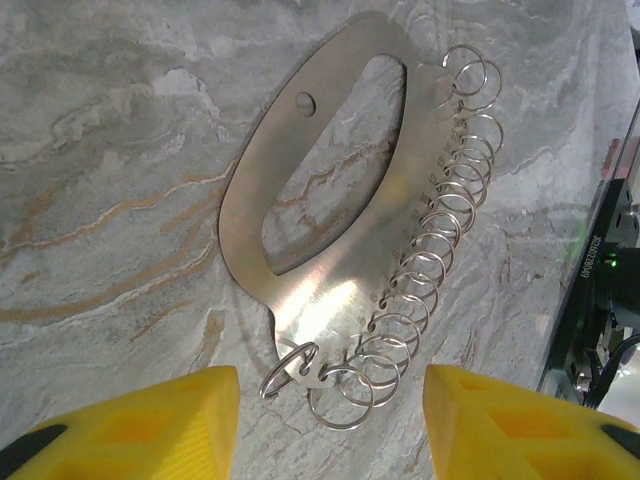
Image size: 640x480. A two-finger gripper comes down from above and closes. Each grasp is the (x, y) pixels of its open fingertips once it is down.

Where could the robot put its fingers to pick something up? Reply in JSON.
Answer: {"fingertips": [[405, 257], [446, 282]]}

